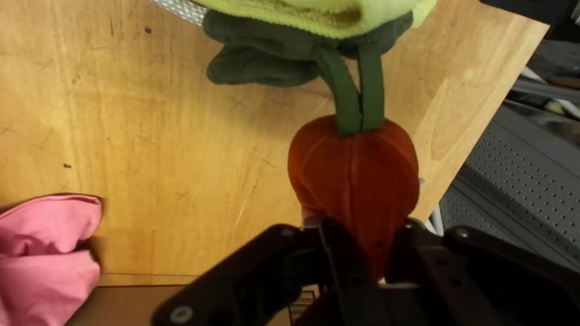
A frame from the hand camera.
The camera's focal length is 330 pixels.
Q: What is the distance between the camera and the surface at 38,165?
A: about 11.3 inches
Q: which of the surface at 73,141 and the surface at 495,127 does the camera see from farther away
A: the surface at 495,127
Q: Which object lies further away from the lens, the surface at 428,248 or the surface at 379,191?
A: the surface at 379,191
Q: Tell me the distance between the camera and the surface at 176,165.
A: about 12.0 inches
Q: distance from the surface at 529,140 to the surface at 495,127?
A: about 4.5 inches
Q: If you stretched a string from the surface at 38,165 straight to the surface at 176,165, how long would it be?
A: about 4.5 inches
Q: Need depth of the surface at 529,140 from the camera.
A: about 36.6 inches
